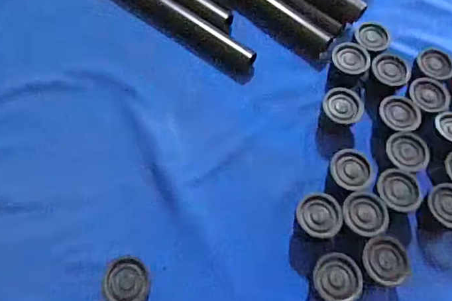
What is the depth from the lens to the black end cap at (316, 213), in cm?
36.4
